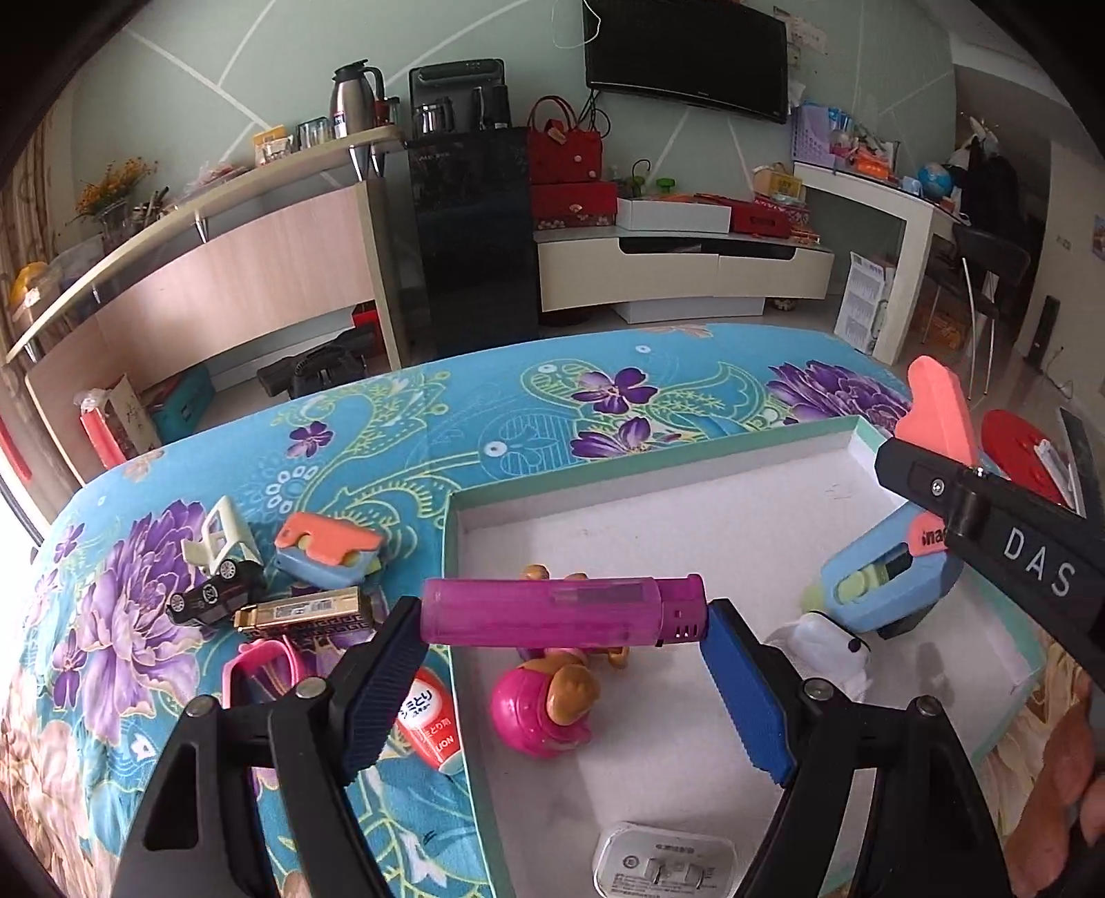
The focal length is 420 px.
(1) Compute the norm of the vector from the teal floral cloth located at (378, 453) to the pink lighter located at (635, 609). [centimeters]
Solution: Around 24.0 cm.
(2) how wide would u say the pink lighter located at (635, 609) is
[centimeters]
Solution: Something like 1.8 cm.
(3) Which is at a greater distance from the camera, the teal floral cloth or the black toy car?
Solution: The teal floral cloth is further.
